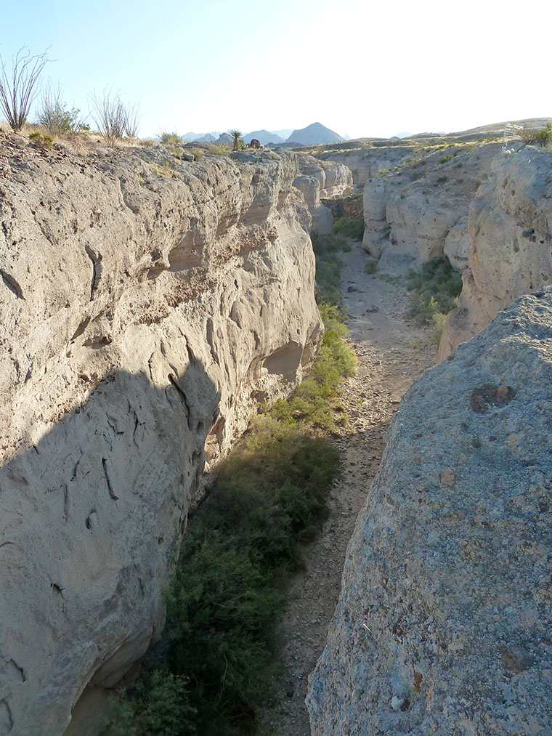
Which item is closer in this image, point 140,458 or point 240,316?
point 140,458

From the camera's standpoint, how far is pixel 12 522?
3859 millimetres

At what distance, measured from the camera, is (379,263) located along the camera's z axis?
22156 mm

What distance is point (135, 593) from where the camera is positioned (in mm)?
5109

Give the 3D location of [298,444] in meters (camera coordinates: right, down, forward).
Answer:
(0.44, 1.46, 9.12)

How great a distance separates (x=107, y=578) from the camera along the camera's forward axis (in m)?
4.73

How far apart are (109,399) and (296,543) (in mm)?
3945

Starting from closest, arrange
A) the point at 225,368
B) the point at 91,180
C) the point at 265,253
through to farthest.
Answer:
the point at 91,180
the point at 225,368
the point at 265,253

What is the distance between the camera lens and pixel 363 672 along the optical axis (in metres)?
3.11

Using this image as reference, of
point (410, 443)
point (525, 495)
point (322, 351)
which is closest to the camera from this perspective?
point (525, 495)

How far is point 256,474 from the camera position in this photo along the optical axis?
8.30 metres

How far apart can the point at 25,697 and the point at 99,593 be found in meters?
0.98

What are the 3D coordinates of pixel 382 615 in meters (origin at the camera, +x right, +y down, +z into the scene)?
(0.71, 1.65, 3.18)

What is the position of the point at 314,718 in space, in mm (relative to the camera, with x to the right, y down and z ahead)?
(279, 2518, 3422)

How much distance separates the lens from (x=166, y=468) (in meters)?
6.12

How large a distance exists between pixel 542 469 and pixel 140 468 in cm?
424

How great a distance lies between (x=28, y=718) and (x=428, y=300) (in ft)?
50.5

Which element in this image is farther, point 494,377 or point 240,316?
point 240,316

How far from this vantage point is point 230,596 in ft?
19.7

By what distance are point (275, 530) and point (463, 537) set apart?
457cm

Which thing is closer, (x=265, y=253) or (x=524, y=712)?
(x=524, y=712)

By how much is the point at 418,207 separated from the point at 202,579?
62.2 feet

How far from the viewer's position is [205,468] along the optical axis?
7785 millimetres
